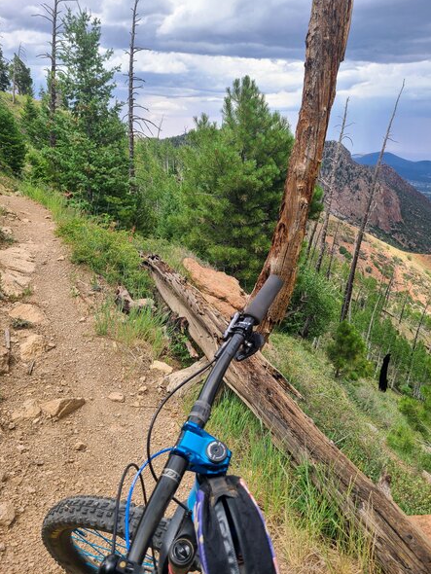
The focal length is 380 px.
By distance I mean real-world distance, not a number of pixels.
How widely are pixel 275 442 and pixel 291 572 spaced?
1.14 metres

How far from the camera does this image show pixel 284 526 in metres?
2.94

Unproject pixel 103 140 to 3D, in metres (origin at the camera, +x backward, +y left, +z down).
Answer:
(-16.08, 4.68, -6.13)

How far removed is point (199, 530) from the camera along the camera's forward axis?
0.96 meters

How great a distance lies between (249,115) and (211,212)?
4.05 metres

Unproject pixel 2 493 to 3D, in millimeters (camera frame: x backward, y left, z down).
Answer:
(-3087, 1703, 1652)

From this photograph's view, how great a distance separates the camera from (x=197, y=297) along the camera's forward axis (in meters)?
6.31

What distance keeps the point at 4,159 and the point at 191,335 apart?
18.9 metres

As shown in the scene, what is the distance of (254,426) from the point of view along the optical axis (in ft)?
13.5

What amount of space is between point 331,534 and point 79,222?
781 centimetres

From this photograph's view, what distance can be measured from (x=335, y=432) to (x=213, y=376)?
4332mm

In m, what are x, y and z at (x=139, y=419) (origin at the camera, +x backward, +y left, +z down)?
(-4.40, 0.87, 1.51)

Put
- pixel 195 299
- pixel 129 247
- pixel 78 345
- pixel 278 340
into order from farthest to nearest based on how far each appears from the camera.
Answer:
pixel 278 340 > pixel 129 247 > pixel 195 299 > pixel 78 345

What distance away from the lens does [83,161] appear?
13452 millimetres

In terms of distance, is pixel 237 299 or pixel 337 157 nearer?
pixel 237 299

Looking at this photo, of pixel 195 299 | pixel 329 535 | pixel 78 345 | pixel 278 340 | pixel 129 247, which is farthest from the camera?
pixel 278 340

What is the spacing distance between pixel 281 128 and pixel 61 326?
12397mm

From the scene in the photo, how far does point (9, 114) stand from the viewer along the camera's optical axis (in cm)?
2086

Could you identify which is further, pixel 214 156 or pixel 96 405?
pixel 214 156

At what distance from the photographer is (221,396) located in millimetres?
4722

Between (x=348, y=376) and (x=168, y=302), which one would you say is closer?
(x=168, y=302)

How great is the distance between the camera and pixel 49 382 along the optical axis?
176 inches

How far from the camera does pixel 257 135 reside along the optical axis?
47.5 ft
